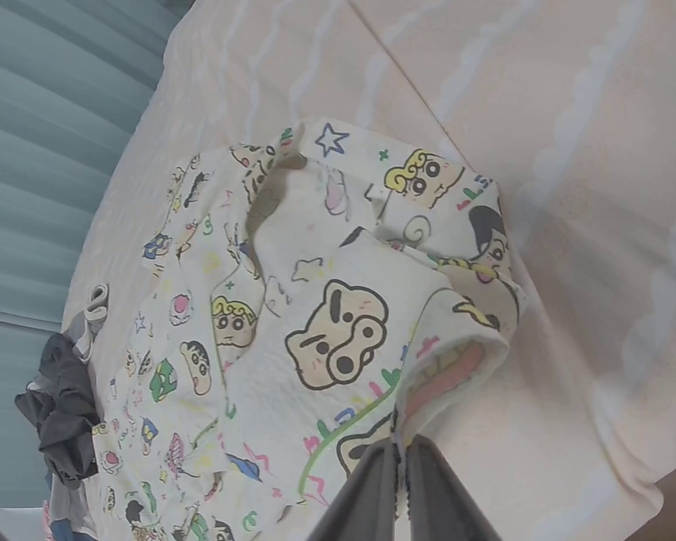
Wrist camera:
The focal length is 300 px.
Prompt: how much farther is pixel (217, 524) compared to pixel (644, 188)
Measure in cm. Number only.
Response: 10.0

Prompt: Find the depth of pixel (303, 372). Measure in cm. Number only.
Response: 12.7

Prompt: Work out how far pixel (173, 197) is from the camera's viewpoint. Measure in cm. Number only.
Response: 38.7

